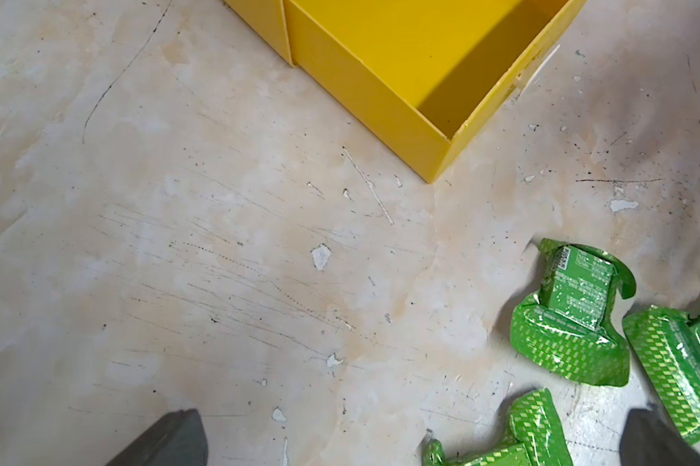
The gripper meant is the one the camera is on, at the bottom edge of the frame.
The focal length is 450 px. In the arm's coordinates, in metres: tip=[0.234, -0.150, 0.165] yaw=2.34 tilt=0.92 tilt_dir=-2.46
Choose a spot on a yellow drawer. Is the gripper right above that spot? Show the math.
Yellow drawer: pixel (426, 20)
Where the gripper would land: (369, 424)
Gap right in the picture ≈ 0.036 m
Gap up in the picture ≈ 0.256 m
Picture right, in the arm's axes = (cos(yaw), sin(yaw)) = (cos(2.34), sin(2.34)) = (-0.696, 0.718)
Picture up, in the arm's axes = (-sin(yaw), cos(yaw)) = (-0.718, -0.696)
Move = gap right × picture right + gap up × picture up = 0.036 × (-0.696, 0.718) + 0.256 × (-0.718, -0.696) = (-0.209, -0.152) m
New position = tip + move = (0.234, -0.150) + (-0.209, -0.152) = (0.025, -0.302) m
Distance to move = √((-0.209)² + (-0.152)²) = 0.258 m
Lined up (within 0.02 m)? 0.258 ≥ 0.02, so no
